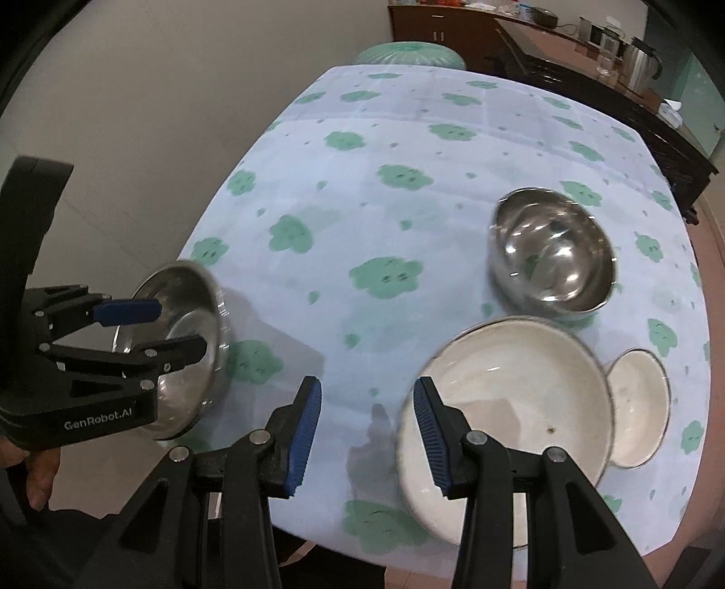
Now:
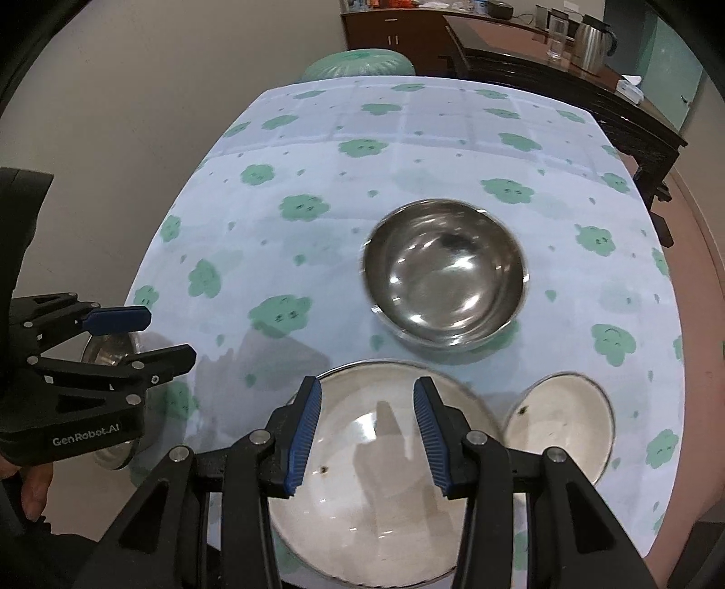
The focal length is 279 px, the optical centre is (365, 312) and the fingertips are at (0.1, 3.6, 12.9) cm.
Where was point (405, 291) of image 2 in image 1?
[522, 261]
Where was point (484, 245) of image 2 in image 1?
[581, 234]
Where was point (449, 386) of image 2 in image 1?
[572, 345]
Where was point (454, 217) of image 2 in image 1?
[558, 207]
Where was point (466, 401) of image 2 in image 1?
[586, 358]
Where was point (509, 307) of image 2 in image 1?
[604, 288]
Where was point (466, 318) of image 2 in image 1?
[565, 294]
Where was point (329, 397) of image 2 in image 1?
[457, 354]
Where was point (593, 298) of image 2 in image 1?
[648, 296]
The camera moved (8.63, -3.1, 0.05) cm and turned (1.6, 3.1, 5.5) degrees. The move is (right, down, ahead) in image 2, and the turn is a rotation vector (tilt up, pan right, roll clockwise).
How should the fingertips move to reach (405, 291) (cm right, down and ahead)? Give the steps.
Match in image 1: (522, 261)
Lens distortion: too large to triangulate
Depth by eye ≈ 21.8 cm
Right of the camera = (x - centre x) · depth / focal length = (405 - 365) · 21.8 / 279 = 3.1 cm
Down from the camera = (y - centre y) · depth / focal length = (291 - 312) · 21.8 / 279 = -1.6 cm
From the fingertips = (right, down, depth) - fingertips = (3.1, -1.6, 21.8) - (0.1, 3.6, 12.9) = (3.0, -5.2, 8.9) cm
Between the fingers? no
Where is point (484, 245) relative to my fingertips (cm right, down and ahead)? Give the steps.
Match in image 1: (581, 234)
Lens distortion: too large to triangulate
Depth by eye ≈ 20.4 cm
Right of the camera ≈ 9.5 cm
Down from the camera ≈ -5.3 cm
From the fingertips = (right, down, depth) - fingertips = (9.5, -5.3, 20.4) - (0.1, 3.6, 12.9) = (9.4, -8.9, 7.5) cm
Between the fingers? no
